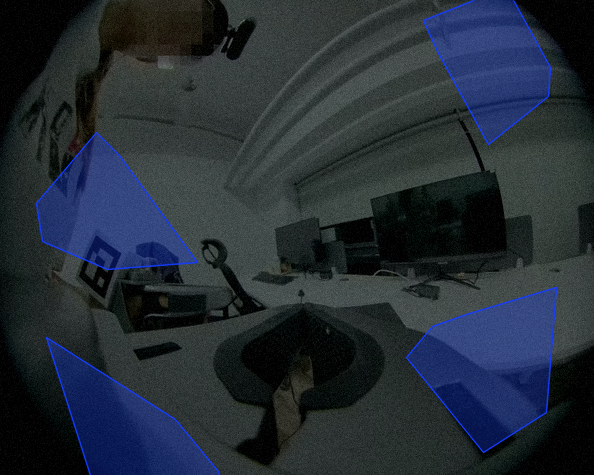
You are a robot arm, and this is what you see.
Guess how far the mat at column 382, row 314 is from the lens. About 0.41 meters
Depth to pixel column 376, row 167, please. About 1.00 meters
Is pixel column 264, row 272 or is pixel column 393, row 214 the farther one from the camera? Pixel column 264, row 272
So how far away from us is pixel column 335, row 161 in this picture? About 1.24 meters
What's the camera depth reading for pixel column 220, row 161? About 1.87 meters
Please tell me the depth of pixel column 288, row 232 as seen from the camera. About 1.28 meters
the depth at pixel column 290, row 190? About 1.65 meters
